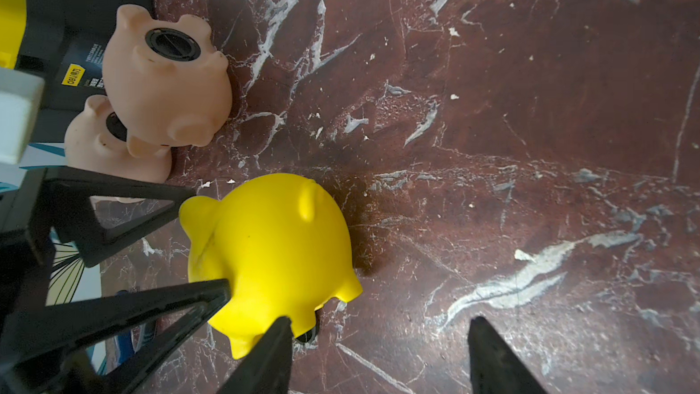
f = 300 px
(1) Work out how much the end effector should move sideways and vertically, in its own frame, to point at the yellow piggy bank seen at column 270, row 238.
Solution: 2.5 inches to the left, then 1.2 inches down
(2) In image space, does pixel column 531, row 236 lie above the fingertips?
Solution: yes
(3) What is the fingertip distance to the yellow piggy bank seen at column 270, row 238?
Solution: roughly 4.1 inches
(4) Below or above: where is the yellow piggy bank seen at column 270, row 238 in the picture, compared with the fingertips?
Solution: above
